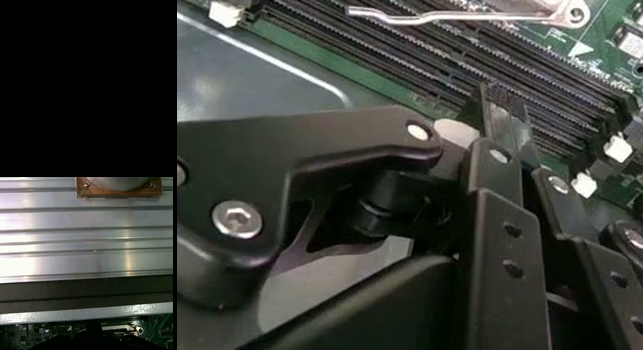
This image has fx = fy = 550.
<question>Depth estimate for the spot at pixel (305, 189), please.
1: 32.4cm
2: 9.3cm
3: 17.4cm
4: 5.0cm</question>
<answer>2</answer>
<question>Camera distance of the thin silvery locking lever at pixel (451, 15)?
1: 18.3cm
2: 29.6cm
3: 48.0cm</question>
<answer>1</answer>
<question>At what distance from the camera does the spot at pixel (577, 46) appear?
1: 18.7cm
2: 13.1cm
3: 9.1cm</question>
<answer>1</answer>
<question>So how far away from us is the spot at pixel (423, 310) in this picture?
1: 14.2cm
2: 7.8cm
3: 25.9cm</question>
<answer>2</answer>
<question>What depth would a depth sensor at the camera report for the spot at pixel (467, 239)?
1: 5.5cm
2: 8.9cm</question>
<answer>2</answer>
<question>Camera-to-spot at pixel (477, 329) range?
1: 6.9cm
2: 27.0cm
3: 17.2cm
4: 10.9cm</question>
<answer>1</answer>
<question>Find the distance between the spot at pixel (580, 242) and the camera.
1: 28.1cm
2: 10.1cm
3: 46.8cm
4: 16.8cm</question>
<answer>2</answer>
